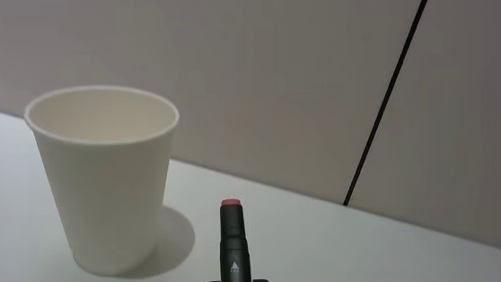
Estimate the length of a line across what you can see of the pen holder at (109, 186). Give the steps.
Actual size ≈ 14.1 cm
Edges: (97, 87), (122, 276)
Size in the image = √((122 − 97)² + (276 − 87)²) = 191 px
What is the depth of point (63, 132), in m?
0.239
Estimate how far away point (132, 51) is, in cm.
35.1
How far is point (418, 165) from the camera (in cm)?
33.3
